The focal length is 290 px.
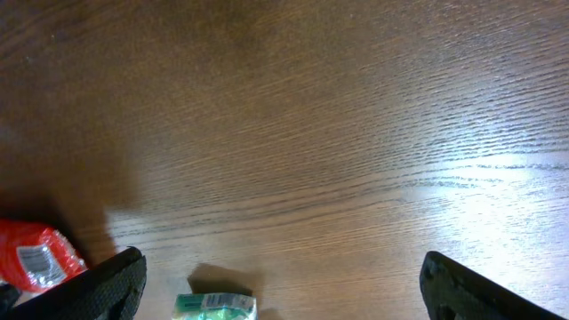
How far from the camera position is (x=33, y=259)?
9.54 inches

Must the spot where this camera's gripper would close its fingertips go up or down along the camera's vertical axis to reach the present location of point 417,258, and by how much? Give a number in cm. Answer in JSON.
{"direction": "down", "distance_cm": 4.1}

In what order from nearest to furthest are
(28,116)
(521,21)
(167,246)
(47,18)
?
(521,21)
(47,18)
(28,116)
(167,246)

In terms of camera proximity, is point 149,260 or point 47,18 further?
point 149,260

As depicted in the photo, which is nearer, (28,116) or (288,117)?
(288,117)

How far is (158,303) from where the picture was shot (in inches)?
11.58

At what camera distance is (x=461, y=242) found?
0.682 ft

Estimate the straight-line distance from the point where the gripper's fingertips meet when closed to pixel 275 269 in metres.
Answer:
0.164

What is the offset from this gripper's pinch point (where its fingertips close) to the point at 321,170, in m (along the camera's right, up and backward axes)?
(0.027, 0.027, -0.100)

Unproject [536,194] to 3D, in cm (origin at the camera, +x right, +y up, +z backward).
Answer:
(16.3, -2.3, -18.3)

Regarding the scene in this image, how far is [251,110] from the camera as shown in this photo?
0.598ft

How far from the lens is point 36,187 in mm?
239

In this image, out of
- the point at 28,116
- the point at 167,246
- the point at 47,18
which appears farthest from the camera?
the point at 167,246

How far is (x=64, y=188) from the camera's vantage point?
23.5 cm

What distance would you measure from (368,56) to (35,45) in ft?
0.676

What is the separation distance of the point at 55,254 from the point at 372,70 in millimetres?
292

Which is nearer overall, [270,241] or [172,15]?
[172,15]

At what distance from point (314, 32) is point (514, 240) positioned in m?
0.198

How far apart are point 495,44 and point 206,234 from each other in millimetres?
230

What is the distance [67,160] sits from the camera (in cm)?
22.1

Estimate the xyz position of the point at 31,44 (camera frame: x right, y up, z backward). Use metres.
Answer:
(-0.159, 0.072, -0.181)

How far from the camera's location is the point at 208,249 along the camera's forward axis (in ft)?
0.807

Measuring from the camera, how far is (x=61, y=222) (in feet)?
0.840

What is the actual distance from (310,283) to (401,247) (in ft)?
0.273

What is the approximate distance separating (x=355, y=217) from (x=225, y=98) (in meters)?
0.123

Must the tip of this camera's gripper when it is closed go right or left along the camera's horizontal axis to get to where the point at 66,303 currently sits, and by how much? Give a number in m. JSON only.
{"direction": "left", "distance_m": 0.046}

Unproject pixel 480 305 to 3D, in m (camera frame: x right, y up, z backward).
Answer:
(0.047, -0.034, -0.067)
